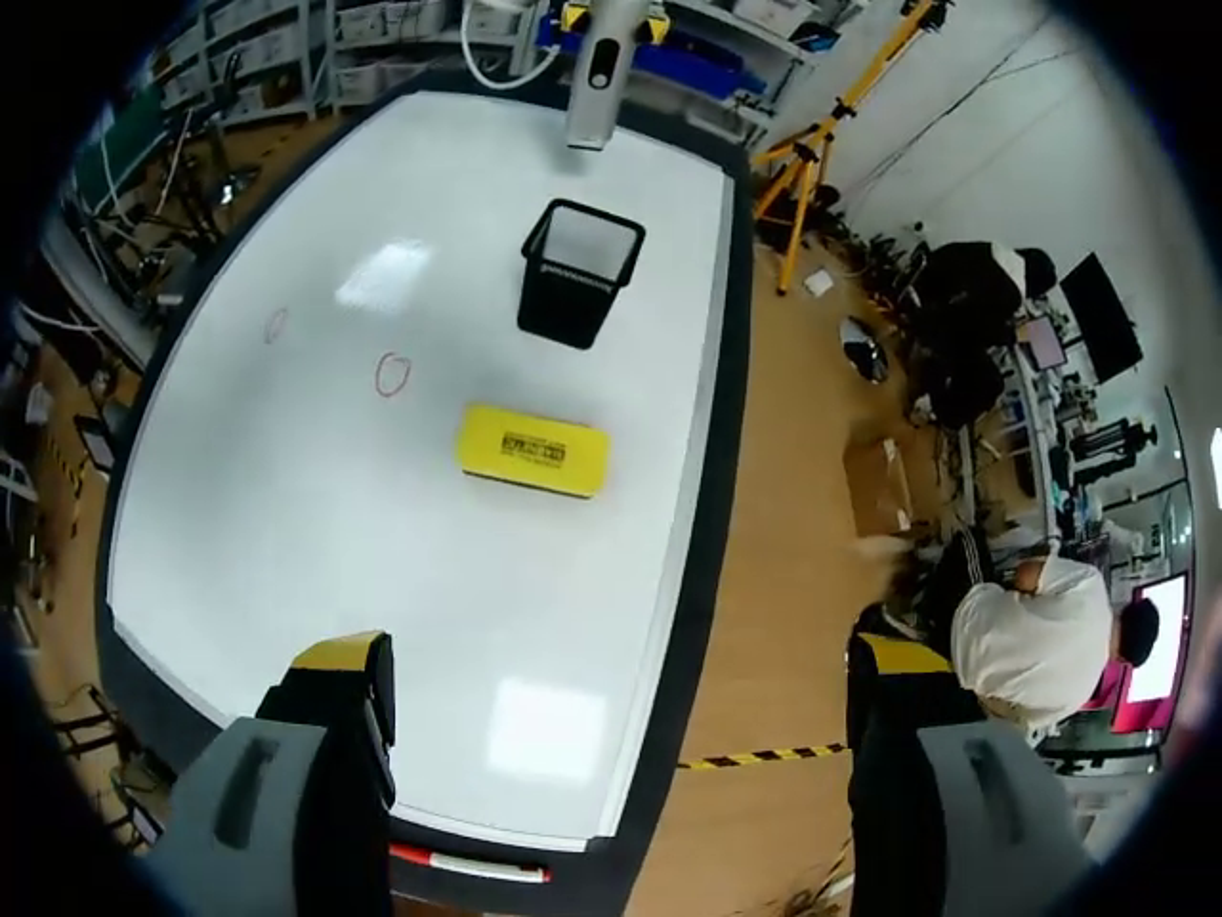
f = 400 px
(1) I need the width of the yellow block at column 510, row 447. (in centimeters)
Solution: 4.9 cm.
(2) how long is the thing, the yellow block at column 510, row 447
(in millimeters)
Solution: 111 mm.
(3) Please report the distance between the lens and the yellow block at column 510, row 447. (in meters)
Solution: 0.281 m.
